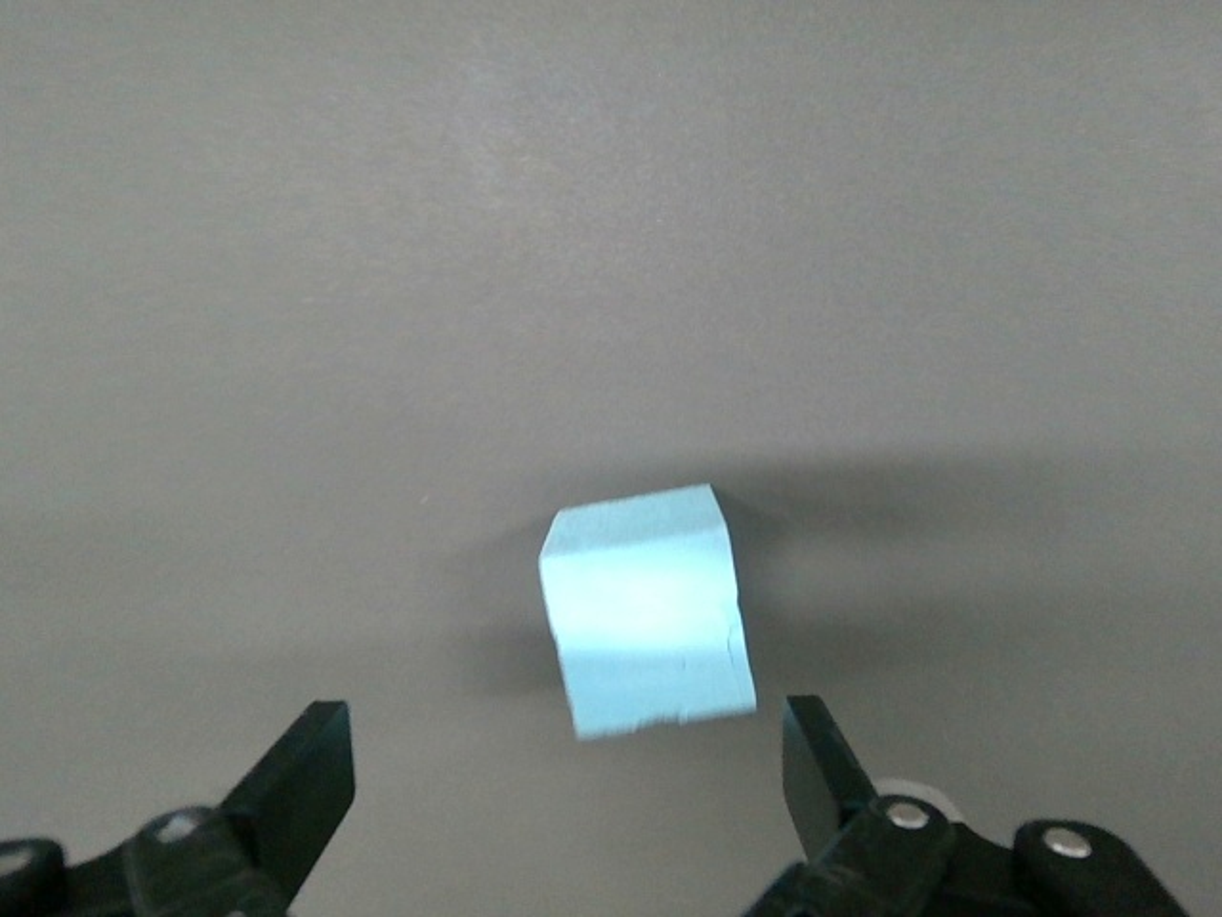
How wide is the light blue block seen at (x=638, y=568), so I know how far to open the claw? Roughly is fine.
about 2 in
What's the depth of the light blue block seen at (x=638, y=568) in this frame? Roughly is fine.
about 9 in
